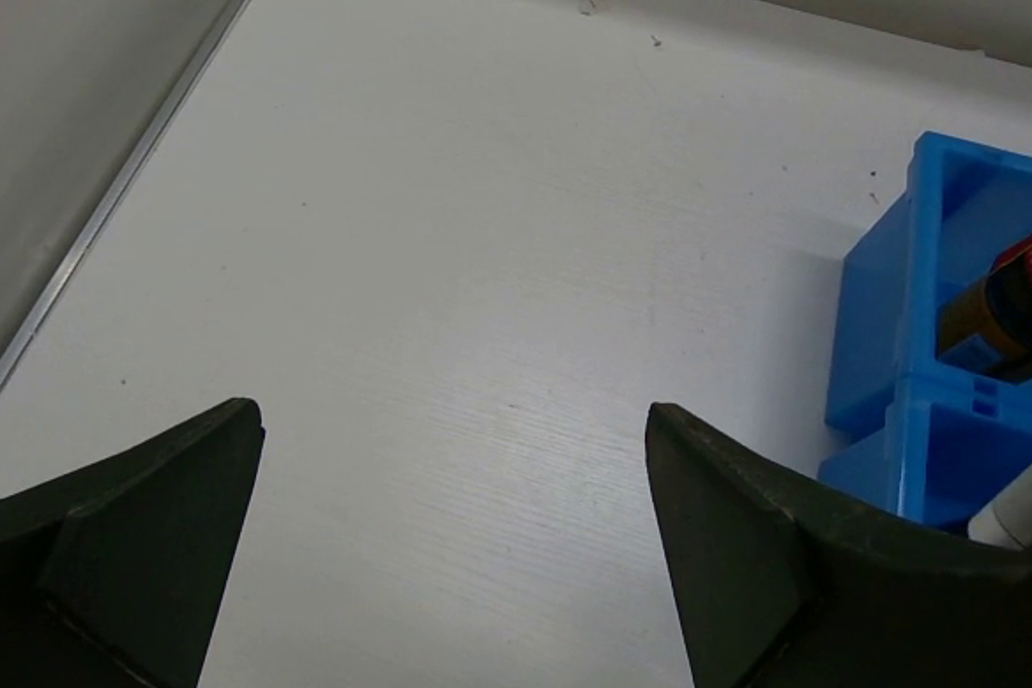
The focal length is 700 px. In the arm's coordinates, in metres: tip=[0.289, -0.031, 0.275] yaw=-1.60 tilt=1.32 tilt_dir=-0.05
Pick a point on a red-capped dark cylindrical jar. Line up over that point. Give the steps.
Red-capped dark cylindrical jar: pixel (995, 328)
Spot straight below the gripper: (437, 569)
Error right in the picture ~ 0.281 m
Error up in the picture ~ 0.107 m
Picture right, in the arm's axes = (cos(yaw), sin(yaw)) = (cos(-1.60), sin(-1.60)) = (-0.029, -1.000)
Picture up, in the arm's axes = (-sin(yaw), cos(yaw)) = (1.000, -0.029)
Move = error right * picture right + error up * picture up = 0.281 * (-0.029, -1.000) + 0.107 * (1.000, -0.029) = (0.099, -0.284) m
Goal = tip + move = (0.289, -0.031) + (0.099, -0.284) = (0.388, -0.315) m
Distance to move = sqrt(0.099**2 + (-0.284)**2) = 0.301 m
Lined up already (within 0.02 m)? 0.301 >= 0.02, so no
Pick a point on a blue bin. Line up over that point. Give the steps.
Blue bin: pixel (976, 198)
Spot straight below the gripper: (437, 569)
Error right in the picture ~ 0.304 m
Error up in the picture ~ 0.195 m
Picture right, in the arm's axes = (cos(yaw), sin(yaw)) = (cos(-1.60), sin(-1.60)) = (-0.029, -1.000)
Picture up, in the arm's axes = (-sin(yaw), cos(yaw)) = (1.000, -0.029)
Move = error right * picture right + error up * picture up = 0.304 * (-0.029, -1.000) + 0.195 * (1.000, -0.029) = (0.186, -0.310) m
Goal = tip + move = (0.289, -0.031) + (0.186, -0.310) = (0.475, -0.341) m
Distance to move = sqrt(0.186**2 + (-0.310)**2) = 0.362 m
Lined up already (within 0.02 m)? 0.362 >= 0.02, so no
